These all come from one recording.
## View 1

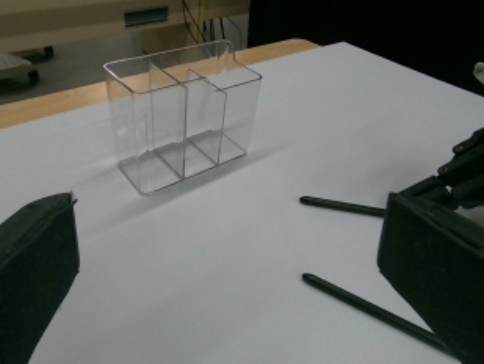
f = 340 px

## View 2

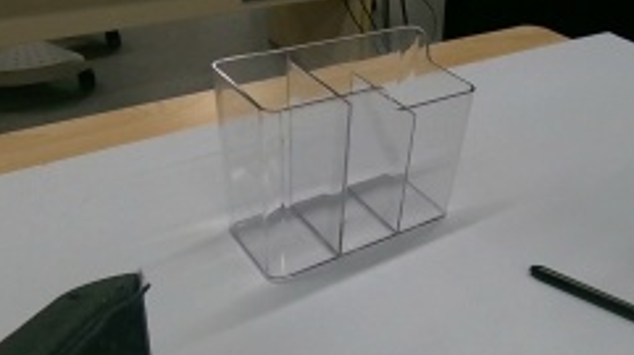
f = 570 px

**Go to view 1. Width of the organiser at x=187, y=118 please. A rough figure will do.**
13cm.

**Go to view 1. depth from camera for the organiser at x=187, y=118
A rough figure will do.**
28cm.

